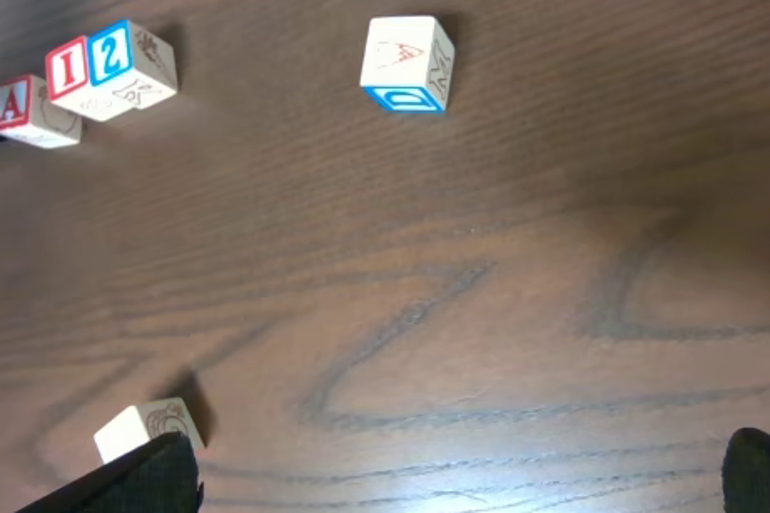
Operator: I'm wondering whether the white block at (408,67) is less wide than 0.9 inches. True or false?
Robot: false
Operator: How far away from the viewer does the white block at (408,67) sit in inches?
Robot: about 8.8 inches
